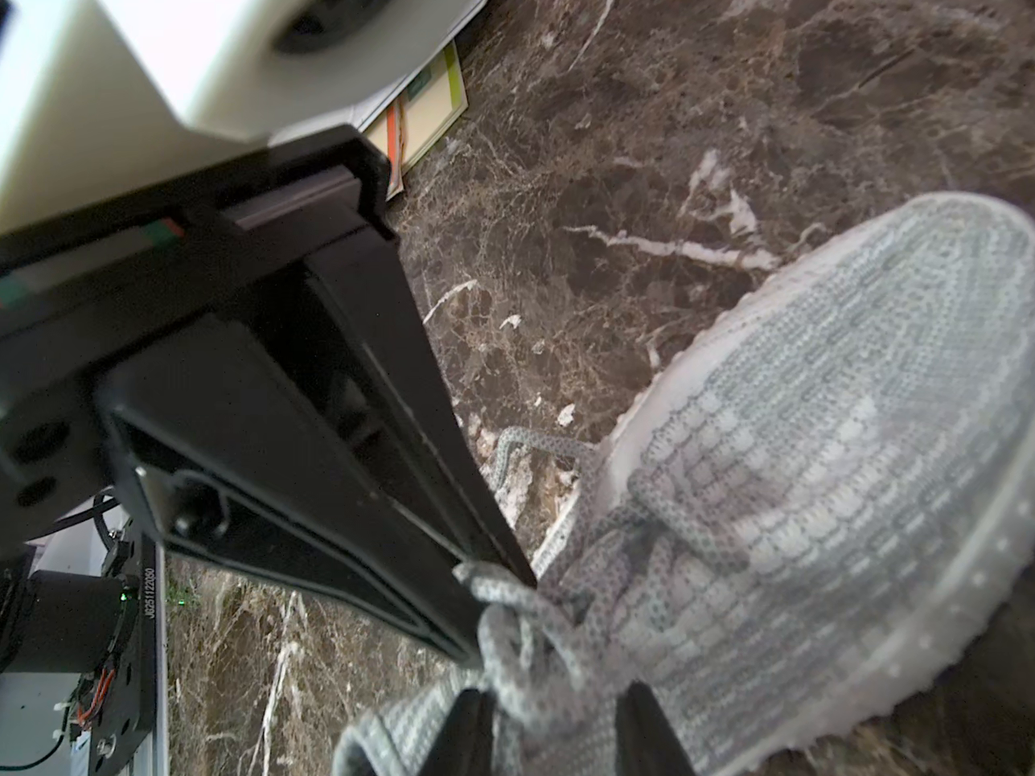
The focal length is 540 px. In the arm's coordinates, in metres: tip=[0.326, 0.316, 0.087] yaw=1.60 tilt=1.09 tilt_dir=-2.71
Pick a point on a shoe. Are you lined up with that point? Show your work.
Shoe: pixel (810, 514)
Where the gripper would land if it went straight down: (711, 721)
Error right in the image ≈ 0.044 m
Error up in the image ≈ 0.035 m
Image right, in the arm's axes = (cos(yaw), sin(yaw)) = (cos(1.60), sin(1.60)) = (-0.029, 1.000)
Image up, in the arm's axes = (-sin(yaw), cos(yaw)) = (-1.000, -0.029)
Move = error right × image right + error up × image up = 0.044 × (-0.029, 1.000) + 0.035 × (-1.000, -0.029) = (-0.036, 0.043) m
Target = tip + move = (0.326, 0.316) + (-0.036, 0.043) = (0.290, 0.359) m
Distance to move = √((-0.036)² + 0.043²) = 0.056 m
Lined up (within 0.02 m)? 0.056 ≥ 0.02, so no
